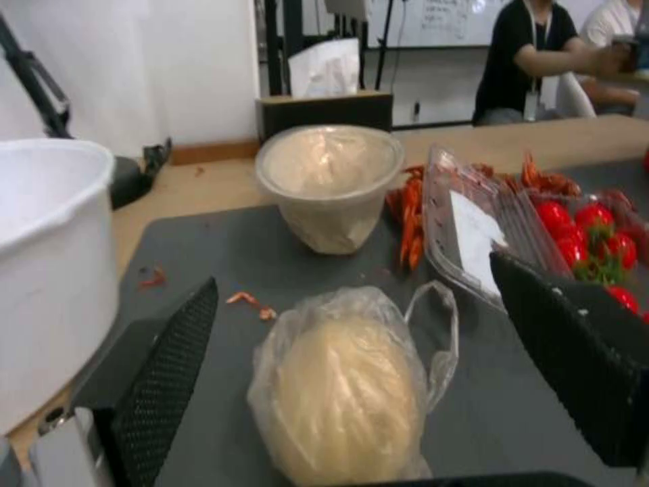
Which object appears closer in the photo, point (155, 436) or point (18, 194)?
point (155, 436)

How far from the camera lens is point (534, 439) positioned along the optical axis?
7.29 inches

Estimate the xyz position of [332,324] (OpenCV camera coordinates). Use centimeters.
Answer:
(0.5, 3.0, 16.5)

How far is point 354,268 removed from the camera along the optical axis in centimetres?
31.6

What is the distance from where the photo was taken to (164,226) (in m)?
0.390

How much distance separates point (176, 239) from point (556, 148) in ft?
2.080

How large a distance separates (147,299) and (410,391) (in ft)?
0.780

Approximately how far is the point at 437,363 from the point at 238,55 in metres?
0.495

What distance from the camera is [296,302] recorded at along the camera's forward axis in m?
0.281

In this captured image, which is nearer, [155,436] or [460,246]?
[155,436]

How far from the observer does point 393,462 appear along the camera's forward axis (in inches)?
5.63

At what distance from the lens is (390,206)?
381 millimetres

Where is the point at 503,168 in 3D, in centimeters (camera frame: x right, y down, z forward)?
(28.4, -9.1, 51.5)

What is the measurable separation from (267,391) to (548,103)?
211.3 cm

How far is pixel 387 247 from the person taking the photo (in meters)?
0.340

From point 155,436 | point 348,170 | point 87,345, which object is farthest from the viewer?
point 348,170

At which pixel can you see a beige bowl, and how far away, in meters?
(328,182), 0.400 meters

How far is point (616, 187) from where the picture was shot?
0.436m
